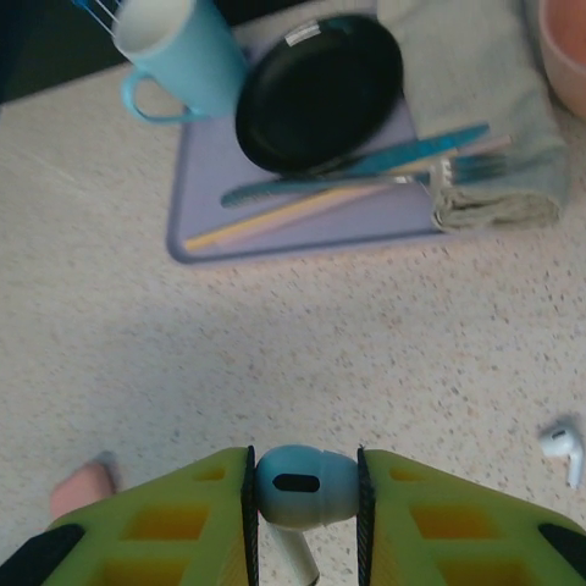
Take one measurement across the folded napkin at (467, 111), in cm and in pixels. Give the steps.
Physical span ≈ 8.9 cm
Endpoints: (414, 124), (546, 93)
Apparent span = √((546 − 414)² + (124 − 93)²) = 136 px
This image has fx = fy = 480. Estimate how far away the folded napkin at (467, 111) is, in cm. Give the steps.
Depth = focal length × physical span / apparent span = 480 × 8.9 / 136 = 31.4 cm
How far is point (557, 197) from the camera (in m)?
0.262
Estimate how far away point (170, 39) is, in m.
0.357
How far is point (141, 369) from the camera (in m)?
0.424
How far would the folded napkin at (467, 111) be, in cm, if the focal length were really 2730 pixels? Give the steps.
Depth = focal length × physical span / apparent span = 2730 × 8.9 / 136 = 178.7 cm
